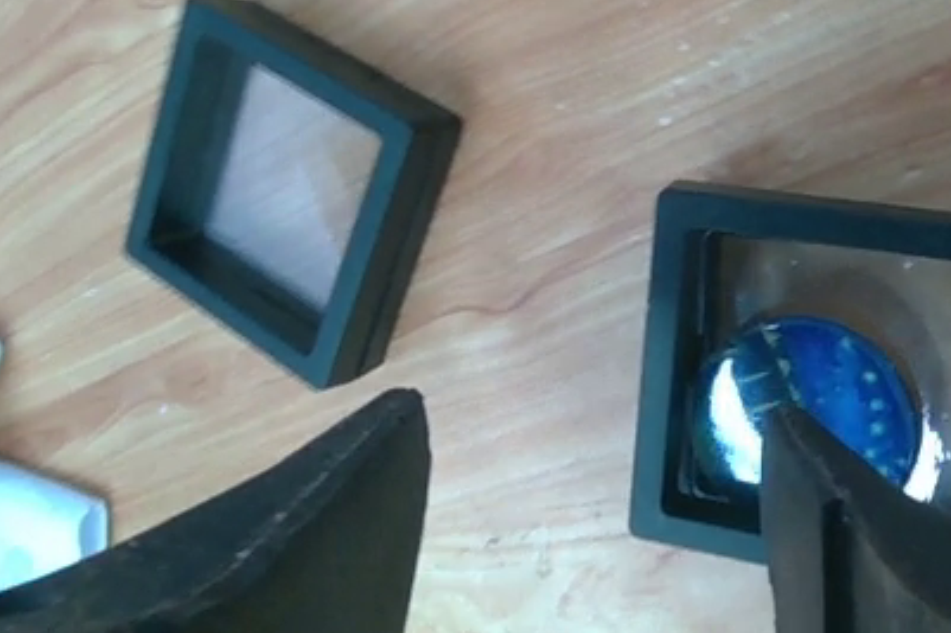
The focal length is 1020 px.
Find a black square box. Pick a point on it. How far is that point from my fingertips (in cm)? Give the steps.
Where the fingertips would meet: at (589, 416), depth ~ 14.9 cm
Black square box: at (295, 133), depth ~ 24.9 cm
Ahead = object depth - fingertip depth = 24.9 - 14.9 = 10.0 cm
Right of the fingertips ~ -7.6 cm
Down from the fingertips ~ -5.7 cm
Distance = sqrt(ahead**2 + right**2 + down**2) = sqrt(10.0**2 + (-7.6)**2 + (-5.7)**2) = 13.8 cm
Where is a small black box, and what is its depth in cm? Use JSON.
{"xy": [873, 304], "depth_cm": 19.7}
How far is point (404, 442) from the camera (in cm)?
13.8
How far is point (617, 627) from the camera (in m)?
0.239
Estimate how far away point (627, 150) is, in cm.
21.4
